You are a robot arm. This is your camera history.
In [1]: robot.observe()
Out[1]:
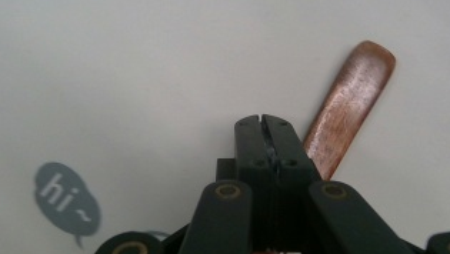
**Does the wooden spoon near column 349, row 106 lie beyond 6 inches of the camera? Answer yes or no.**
no

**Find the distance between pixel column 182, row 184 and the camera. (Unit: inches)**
4.5 inches

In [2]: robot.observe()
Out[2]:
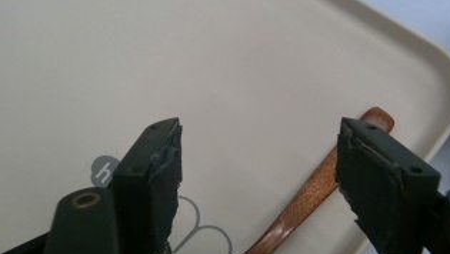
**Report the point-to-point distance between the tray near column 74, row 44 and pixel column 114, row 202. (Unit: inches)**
6.9 inches

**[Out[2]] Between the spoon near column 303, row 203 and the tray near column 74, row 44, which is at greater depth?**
the tray

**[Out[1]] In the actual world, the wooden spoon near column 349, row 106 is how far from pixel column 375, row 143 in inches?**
0.6 inches

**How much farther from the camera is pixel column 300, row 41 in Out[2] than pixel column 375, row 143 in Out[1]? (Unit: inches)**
3.4 inches

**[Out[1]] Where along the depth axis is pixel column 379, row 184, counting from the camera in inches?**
4.3 inches

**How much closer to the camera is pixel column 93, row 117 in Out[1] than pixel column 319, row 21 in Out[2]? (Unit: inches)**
3.2 inches

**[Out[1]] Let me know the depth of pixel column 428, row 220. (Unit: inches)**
4.1 inches

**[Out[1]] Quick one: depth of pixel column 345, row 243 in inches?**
2.1 inches

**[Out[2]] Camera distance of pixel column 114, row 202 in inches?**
2.8 inches

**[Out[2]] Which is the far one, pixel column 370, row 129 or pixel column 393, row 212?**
pixel column 370, row 129

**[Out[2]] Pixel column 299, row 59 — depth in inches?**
7.5 inches

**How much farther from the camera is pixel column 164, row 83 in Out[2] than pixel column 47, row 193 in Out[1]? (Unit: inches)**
2.9 inches

